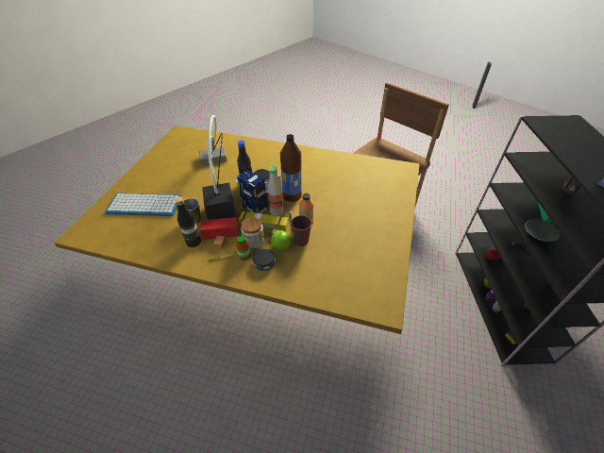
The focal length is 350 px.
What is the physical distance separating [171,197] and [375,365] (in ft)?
4.302

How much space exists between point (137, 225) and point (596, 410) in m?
2.280

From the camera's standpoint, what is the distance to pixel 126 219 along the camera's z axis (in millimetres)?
1527

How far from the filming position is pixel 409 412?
1.677m

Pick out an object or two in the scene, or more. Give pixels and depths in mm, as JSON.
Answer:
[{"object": "can", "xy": [263, 260], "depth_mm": 1322}, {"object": "cup", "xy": [301, 234], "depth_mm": 1349}, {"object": "box", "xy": [252, 192], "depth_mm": 1441}, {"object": "bottle", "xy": [275, 192], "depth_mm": 1442}]

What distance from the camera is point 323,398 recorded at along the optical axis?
172.4 cm

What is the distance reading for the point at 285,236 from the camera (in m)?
1.362

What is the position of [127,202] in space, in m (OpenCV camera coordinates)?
(-0.776, -0.107, 1.577)

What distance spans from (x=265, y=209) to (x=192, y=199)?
1.018ft

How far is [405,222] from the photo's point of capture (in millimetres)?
1501

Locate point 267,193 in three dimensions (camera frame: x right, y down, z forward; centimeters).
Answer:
(-14.8, -14.0, 152.4)

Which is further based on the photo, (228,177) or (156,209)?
(228,177)

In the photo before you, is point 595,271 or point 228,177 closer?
point 595,271

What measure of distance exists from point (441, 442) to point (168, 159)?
1879 mm

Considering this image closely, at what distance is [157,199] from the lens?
158.9 cm

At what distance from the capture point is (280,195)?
146.8 centimetres

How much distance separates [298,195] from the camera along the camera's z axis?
5.199 feet

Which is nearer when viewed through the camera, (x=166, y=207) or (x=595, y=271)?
(x=595, y=271)
